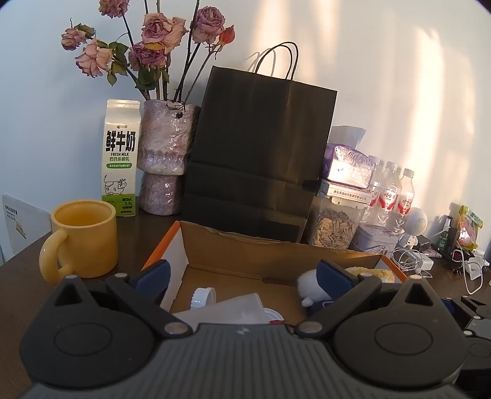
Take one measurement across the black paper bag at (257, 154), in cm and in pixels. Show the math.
Actual span ≈ 24.9 cm
Opposite edges: (194, 140), (319, 169)
Apparent span = √((319 − 194)² + (169 − 140)²) = 128 px
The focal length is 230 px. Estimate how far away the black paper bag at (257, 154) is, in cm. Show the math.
Depth = focal length × actual span / apparent span = 230 × 24.9 / 128 = 44.7 cm
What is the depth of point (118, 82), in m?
0.48
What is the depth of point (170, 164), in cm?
43.3
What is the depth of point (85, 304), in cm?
6.2
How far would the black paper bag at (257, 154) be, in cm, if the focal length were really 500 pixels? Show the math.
Depth = focal length × actual span / apparent span = 500 × 24.9 / 128 = 97.3 cm
